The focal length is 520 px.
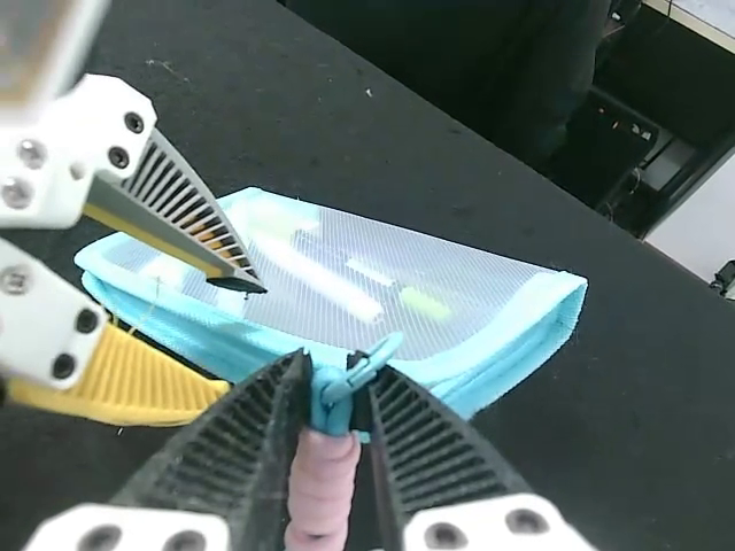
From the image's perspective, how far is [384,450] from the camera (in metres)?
0.09

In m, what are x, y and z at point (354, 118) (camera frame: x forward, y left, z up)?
(0.417, 0.017, 0.126)

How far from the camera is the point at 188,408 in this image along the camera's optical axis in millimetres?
152

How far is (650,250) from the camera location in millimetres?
431

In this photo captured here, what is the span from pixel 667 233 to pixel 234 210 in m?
1.47

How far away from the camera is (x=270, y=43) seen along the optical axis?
446 mm

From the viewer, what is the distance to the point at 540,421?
0.30 meters

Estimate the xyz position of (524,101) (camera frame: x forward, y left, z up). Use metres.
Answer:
(0.697, -0.200, 0.234)

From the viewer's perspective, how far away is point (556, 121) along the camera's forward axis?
721 mm

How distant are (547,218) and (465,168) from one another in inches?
3.03

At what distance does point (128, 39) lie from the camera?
0.39 meters

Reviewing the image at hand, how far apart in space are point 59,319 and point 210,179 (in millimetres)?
234

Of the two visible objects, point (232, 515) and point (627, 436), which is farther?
point (627, 436)

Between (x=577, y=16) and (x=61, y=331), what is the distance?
65.5 cm

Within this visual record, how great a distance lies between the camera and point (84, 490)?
210 millimetres

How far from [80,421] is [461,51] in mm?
601

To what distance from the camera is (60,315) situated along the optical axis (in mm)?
110

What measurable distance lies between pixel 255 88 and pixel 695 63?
143.1 cm

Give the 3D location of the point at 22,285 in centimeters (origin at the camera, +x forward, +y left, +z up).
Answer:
(10.2, 7.0, -0.2)

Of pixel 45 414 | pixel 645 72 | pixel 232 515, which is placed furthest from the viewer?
pixel 645 72

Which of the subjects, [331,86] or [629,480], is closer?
[629,480]

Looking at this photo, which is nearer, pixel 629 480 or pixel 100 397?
pixel 100 397

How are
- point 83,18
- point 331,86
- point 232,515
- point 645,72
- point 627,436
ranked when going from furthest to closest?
1. point 645,72
2. point 331,86
3. point 627,436
4. point 83,18
5. point 232,515
